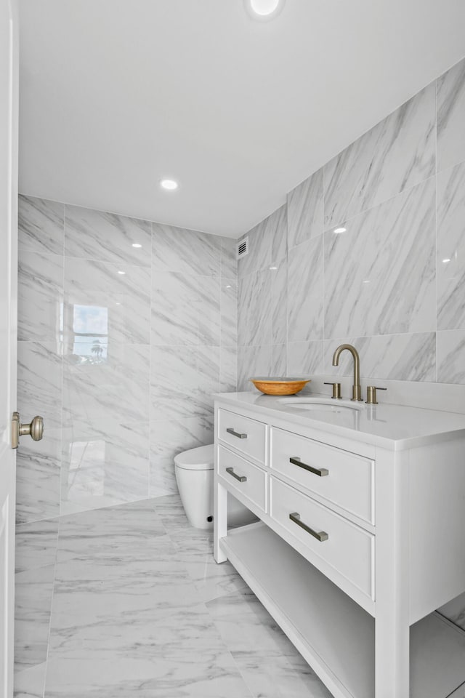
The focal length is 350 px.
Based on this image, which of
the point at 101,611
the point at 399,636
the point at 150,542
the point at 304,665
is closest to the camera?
the point at 399,636

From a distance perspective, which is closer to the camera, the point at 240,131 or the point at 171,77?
the point at 171,77

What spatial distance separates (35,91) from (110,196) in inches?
36.5

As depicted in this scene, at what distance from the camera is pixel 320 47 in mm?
1276

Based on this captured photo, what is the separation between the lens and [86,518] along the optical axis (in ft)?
7.94

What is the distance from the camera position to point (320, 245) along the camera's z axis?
80.1 inches

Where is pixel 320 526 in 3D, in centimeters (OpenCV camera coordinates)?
(28, 56, 112)

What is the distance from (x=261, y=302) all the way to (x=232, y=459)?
4.45 ft

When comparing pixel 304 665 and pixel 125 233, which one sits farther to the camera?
pixel 125 233

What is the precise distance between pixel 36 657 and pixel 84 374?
1.59m

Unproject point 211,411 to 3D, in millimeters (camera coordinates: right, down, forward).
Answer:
(-176, 528, 3006)

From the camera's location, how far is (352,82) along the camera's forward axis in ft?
4.68

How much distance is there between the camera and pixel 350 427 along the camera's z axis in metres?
1.02

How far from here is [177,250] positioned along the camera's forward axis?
2.88 m

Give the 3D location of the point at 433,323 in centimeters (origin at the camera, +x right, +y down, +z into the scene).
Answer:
(80, -10, 141)

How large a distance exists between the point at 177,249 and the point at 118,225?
0.48 meters

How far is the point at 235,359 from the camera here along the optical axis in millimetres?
3117

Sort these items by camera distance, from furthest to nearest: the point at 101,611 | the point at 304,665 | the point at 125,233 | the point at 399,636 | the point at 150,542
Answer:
the point at 125,233 → the point at 150,542 → the point at 101,611 → the point at 304,665 → the point at 399,636

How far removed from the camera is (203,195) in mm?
2402

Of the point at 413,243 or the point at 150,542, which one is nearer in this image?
the point at 413,243

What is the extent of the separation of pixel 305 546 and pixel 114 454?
5.99ft

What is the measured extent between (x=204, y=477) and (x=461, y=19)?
7.77ft

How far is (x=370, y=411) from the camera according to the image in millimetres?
1334
